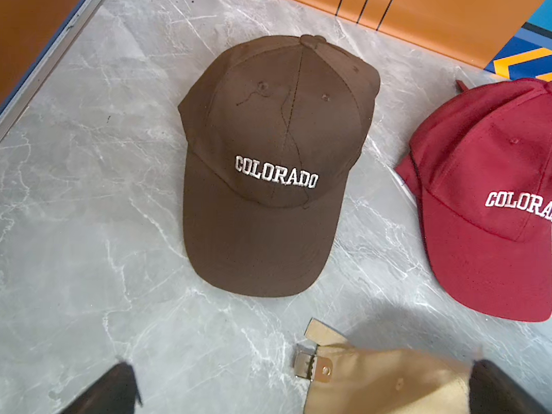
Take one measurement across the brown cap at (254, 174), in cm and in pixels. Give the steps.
True span ≈ 22.2 cm
Edges: (219, 287), (299, 37)
Span in the image = sqrt((299 - 219)^2 + (287 - 37)^2) = 262 px
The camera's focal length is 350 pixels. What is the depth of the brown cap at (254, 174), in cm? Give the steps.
Distance = focal length * true span / span in the image = 350 * 22.2 / 262 = 29.7 cm
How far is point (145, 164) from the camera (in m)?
0.365
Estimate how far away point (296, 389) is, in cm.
30.8
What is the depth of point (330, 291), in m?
0.354
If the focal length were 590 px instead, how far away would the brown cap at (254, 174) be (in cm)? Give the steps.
Distance = focal length * true span / span in the image = 590 * 22.2 / 262 = 50.0 cm
